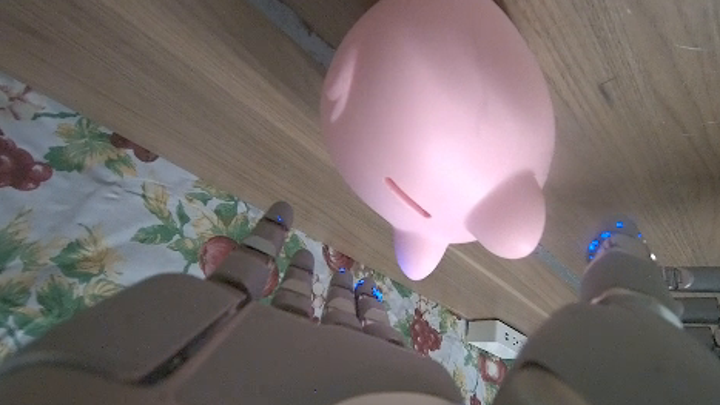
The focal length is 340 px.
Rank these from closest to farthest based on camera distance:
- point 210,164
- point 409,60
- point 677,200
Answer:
point 409,60 → point 677,200 → point 210,164

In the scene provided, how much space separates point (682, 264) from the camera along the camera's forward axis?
0.363m

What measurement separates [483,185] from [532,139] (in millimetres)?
32

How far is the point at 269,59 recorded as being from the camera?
0.278m

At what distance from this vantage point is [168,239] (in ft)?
1.336

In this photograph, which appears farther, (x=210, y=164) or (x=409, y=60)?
(x=210, y=164)

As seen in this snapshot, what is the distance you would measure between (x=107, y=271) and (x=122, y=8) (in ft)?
0.738

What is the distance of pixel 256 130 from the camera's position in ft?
1.138

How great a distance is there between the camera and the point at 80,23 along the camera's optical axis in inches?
11.62

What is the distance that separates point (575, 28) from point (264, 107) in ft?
0.787

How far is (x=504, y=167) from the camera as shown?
6.17 inches

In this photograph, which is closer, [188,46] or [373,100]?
[373,100]

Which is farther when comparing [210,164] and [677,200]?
[210,164]

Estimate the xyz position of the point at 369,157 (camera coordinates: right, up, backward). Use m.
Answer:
(0.005, 0.019, -0.166)

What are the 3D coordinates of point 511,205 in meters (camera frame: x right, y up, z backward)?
(0.072, -0.002, -0.157)

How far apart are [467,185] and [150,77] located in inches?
11.49

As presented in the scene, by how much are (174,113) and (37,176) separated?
140 mm

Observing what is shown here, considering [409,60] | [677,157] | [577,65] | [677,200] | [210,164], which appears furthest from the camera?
[210,164]

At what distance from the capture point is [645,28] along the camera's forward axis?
0.624 ft

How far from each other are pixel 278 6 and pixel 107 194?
0.276 meters

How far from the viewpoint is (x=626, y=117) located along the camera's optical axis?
0.236 m

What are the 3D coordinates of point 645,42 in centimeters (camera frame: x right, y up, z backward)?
(16.8, 8.7, -19.6)

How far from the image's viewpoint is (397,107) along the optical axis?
152mm
